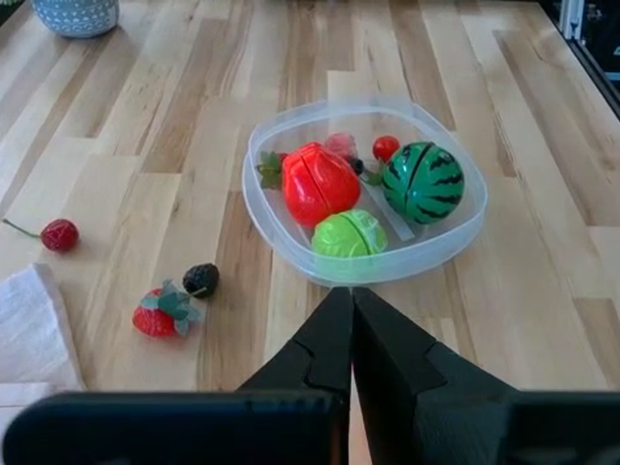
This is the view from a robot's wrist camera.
Tell me the along-axis distance from the gripper's tips to the striped melon at (424, 182). Measure in m. -> Looking down the gripper's axis, the fingertips are behind the striped melon at (424, 182) by 0.196 m.
How far ahead of the fingertips, along the gripper's axis, is the dark berry at (200, 282)? Measure in m. -> Moving straight along its axis, the tool tip reaches the level of the dark berry at (200, 282) after 0.164 m.
Operator question: is the striped melon at (424, 182) to the gripper's left in this view? -> No
Which way must you shift to be aligned with the dark berry at (200, 282): left or right? -> Relative to the gripper, the dark berry at (200, 282) is on the left.
